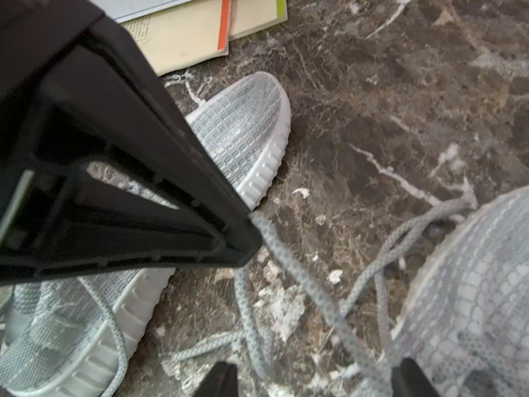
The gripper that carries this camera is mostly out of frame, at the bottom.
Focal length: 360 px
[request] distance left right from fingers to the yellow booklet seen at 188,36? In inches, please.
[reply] Left by 4.9 inches.
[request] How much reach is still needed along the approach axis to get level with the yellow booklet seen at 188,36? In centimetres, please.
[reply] 31.7 centimetres.
